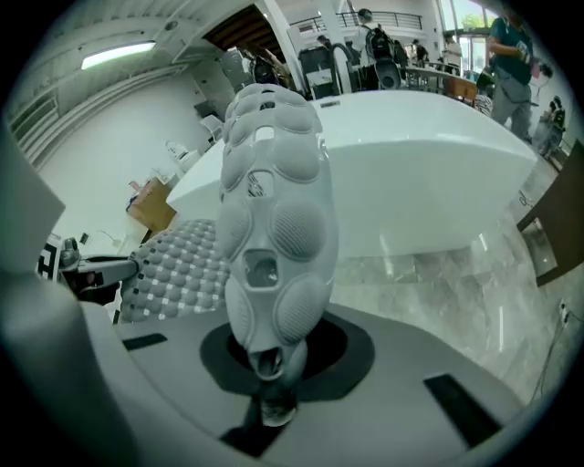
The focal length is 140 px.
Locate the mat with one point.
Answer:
(179,275)

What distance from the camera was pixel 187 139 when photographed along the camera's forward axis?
244.2 cm

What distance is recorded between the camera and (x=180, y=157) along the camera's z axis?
2.249m

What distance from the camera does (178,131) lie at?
2.183 metres
